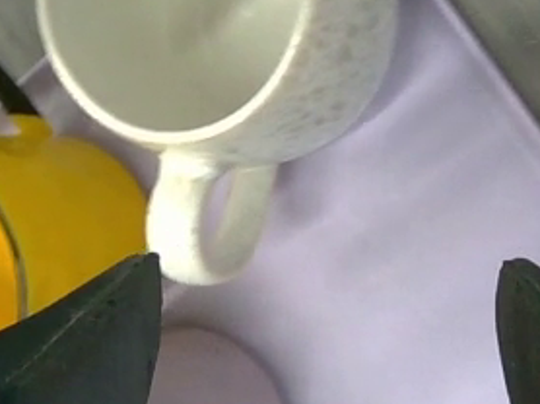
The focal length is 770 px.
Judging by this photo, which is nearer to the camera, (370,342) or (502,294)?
(502,294)

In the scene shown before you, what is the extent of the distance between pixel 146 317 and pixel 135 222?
0.492 feet

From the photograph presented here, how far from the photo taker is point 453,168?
25.8 cm

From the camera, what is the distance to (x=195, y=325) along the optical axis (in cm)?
30.4

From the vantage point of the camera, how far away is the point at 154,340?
14.7 cm

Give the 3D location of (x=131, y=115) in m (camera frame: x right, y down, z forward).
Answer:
(-0.037, -0.024, 0.211)

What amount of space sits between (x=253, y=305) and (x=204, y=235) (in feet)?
0.269

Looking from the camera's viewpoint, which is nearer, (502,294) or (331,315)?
(502,294)

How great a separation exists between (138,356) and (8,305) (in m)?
0.170

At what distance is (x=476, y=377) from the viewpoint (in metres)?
0.265

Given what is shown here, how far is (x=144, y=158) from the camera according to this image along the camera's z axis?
0.302 metres

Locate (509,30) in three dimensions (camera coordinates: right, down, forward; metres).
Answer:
(0.080, -0.057, 0.247)

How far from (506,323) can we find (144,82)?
13.6cm

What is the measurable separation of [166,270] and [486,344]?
4.61 inches

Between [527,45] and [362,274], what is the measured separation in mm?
99

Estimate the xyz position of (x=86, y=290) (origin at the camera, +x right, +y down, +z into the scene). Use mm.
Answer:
(-29, 14, 124)

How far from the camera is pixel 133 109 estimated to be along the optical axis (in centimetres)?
21.4

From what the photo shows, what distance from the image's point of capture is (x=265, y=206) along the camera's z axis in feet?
0.834

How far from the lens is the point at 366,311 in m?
0.277

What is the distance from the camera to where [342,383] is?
0.284 metres

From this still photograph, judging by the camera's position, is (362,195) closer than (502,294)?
No
